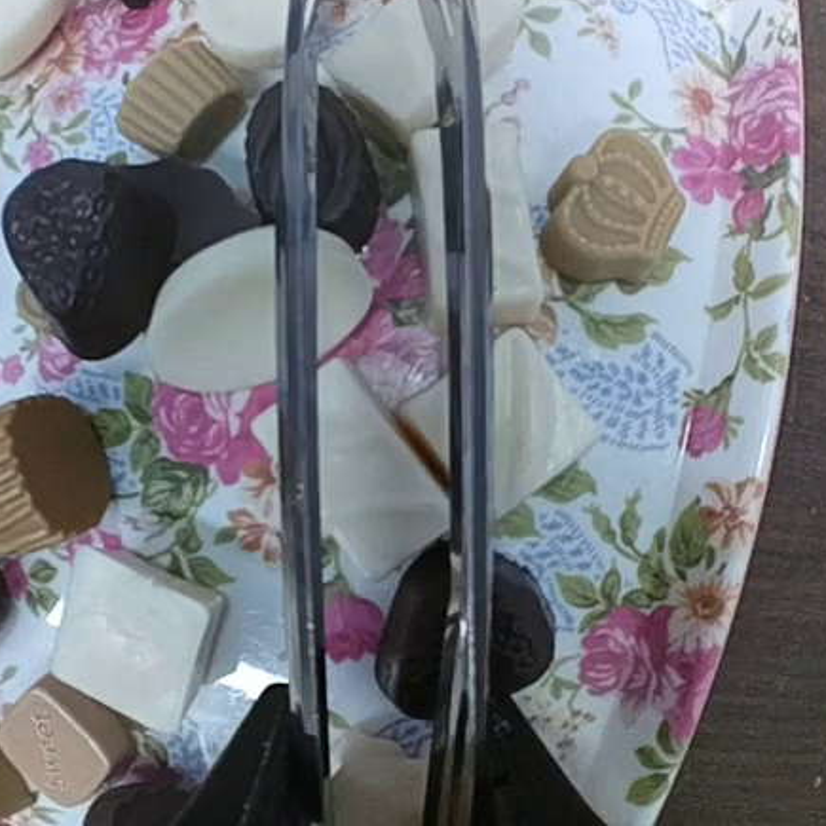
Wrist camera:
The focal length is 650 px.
Is the pink floral tray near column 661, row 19 less than 10cm away from the gripper tips or not?
[a] No
[b] Yes
[a]
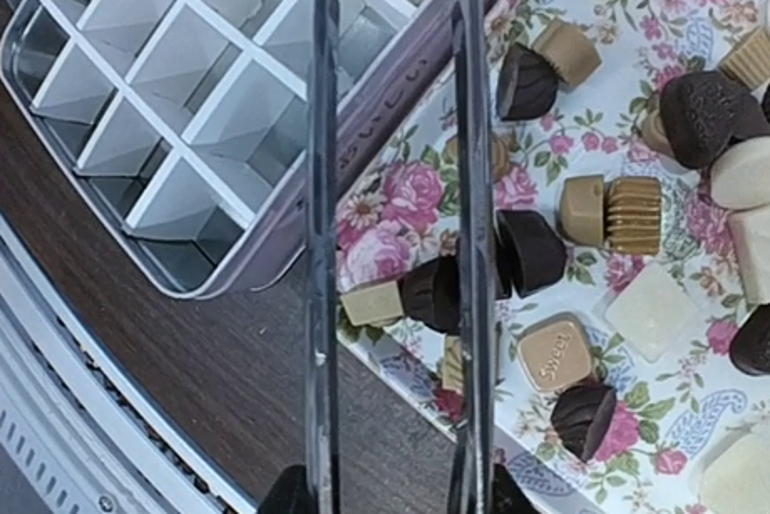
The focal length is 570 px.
Is the pink floral tray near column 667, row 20 less than 40cm away from the gripper tips or not?
[a] Yes
[b] No
[a]
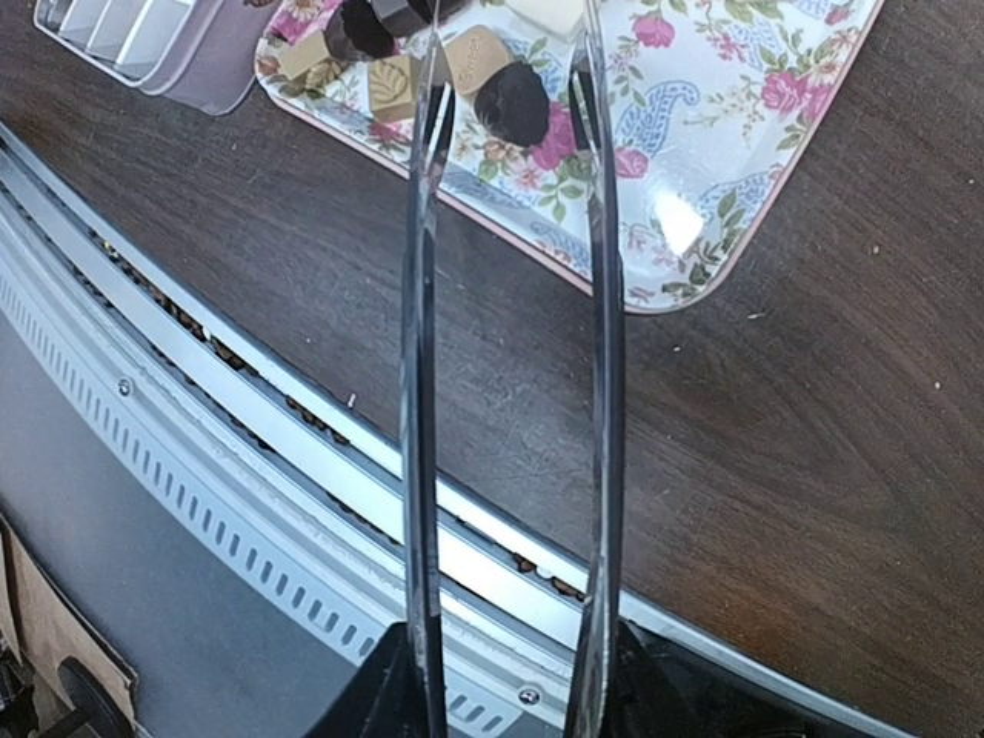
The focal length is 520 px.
Is the pink floral tray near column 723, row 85 less than 9cm away from the gripper tips or not?
[a] Yes
[b] No
[b]
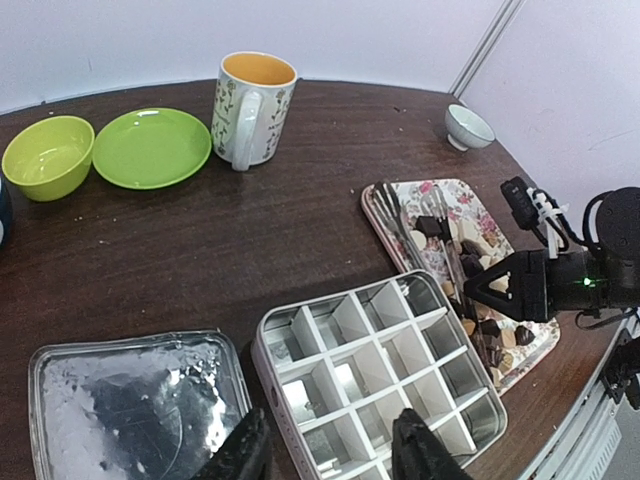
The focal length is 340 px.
Is the lime green bowl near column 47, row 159 less than 96cm away from the gripper tips or not?
[a] Yes
[b] No
[a]
